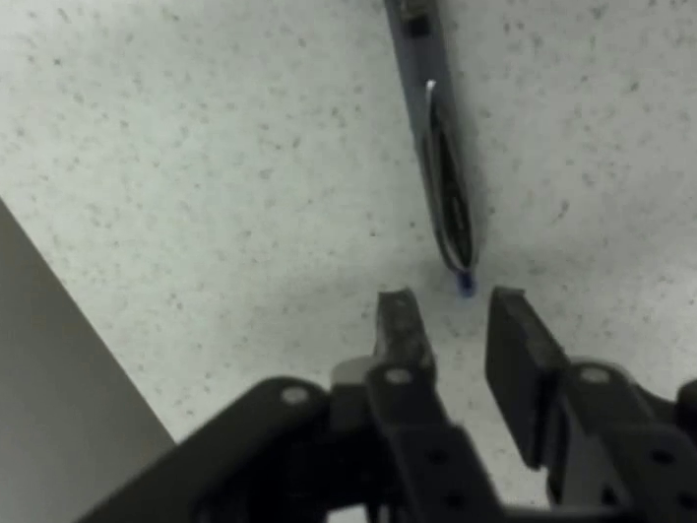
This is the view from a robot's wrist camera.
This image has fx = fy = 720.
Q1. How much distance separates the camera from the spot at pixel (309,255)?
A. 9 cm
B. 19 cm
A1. B

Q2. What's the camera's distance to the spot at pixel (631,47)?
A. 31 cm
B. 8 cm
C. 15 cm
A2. C

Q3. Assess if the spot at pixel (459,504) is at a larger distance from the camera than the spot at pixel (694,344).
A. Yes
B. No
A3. B

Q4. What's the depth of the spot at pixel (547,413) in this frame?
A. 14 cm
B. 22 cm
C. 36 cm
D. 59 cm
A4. A

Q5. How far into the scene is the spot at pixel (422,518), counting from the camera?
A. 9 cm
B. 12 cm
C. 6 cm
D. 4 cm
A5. A

